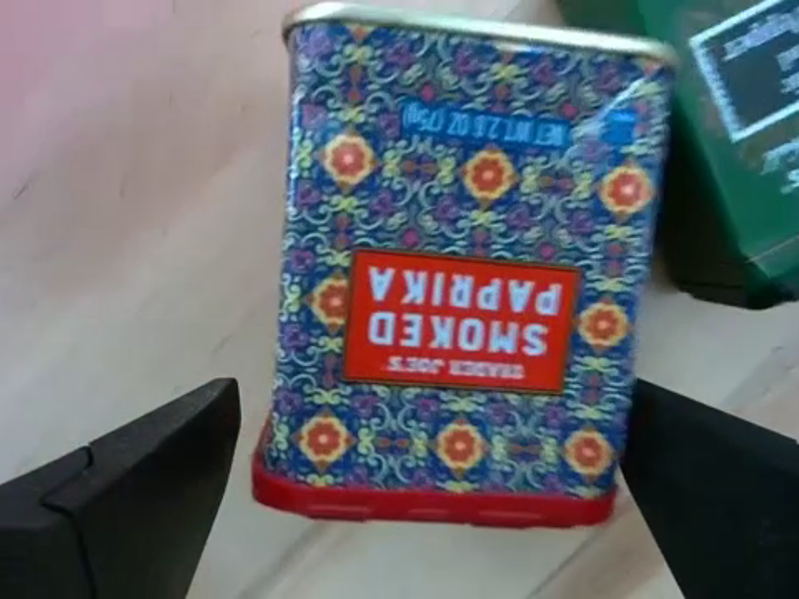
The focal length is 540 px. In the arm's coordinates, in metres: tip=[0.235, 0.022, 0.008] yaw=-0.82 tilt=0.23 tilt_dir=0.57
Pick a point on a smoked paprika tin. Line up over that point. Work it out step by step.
Smoked paprika tin: pixel (455, 265)
Spot straight below the gripper: (425, 398)
Offset right in the picture: about 0.000 m
Offset up in the picture: about 0.028 m
Picture right, in the arm's axes = (cos(yaw), sin(yaw)) = (cos(-0.82), sin(-0.82)) = (0.682, -0.731)
Picture up, in the arm's axes = (-sin(yaw), cos(yaw)) = (0.731, 0.682)
Move = offset right * picture right + offset up * picture up = 0.000 * (0.682, -0.731) + 0.028 * (0.731, 0.682) = (0.020, 0.019) m
Goal = tip + move = (0.235, 0.022) + (0.020, 0.019) = (0.255, 0.041) m
Distance to move = sqrt(0.020^2 + 0.019^2) = 0.028 m
Already lined up (within 0.02 m)? 0.028 >= 0.02, so no
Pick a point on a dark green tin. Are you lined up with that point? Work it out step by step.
Dark green tin: pixel (779, 150)
Spot straight below the gripper: (425, 398)
Offset right in the picture: about 0.063 m
Offset up in the picture: about 0.047 m
Picture right, in the arm's axes = (cos(yaw), sin(yaw)) = (cos(-0.82), sin(-0.82)) = (0.682, -0.731)
Picture up, in the arm's axes = (-sin(yaw), cos(yaw)) = (0.731, 0.682)
Move = offset right * picture right + offset up * picture up = 0.063 * (0.682, -0.731) + 0.047 * (0.731, 0.682) = (0.077, -0.014) m
Goal = tip + move = (0.235, 0.022) + (0.077, -0.014) = (0.312, 0.008) m
Distance to move = sqrt(0.077^2 + (-0.014)^2) = 0.078 m
Lined up (within 0.02 m)? 0.078 >= 0.02, so no
